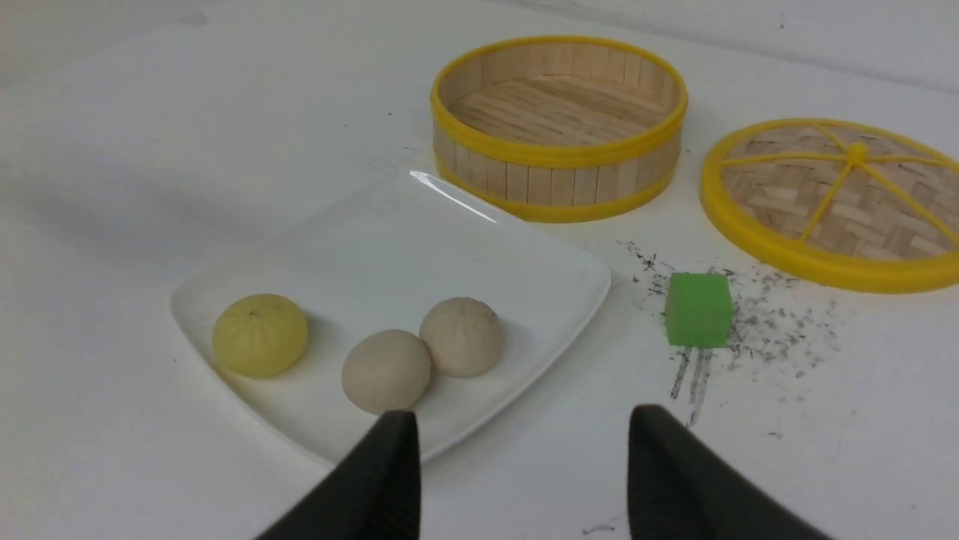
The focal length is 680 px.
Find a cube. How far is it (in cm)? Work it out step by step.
Pixel: (697, 298)
Edge pixels: (698, 347), (700, 274)
Apparent size = √((700 − 698)² + (347 − 274)²) = 73 px
Physical size ≈ 4.8 cm
Depth = focal length × physical size ÷ apparent size = 680 × 4.8 ÷ 73 = 44.7 cm
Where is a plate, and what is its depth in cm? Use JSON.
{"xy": [407, 246], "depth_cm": 52.7}
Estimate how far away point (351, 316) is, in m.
0.47
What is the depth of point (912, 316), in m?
0.46
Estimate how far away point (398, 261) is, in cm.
51.2
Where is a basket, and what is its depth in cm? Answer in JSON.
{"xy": [560, 106], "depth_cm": 64.6}
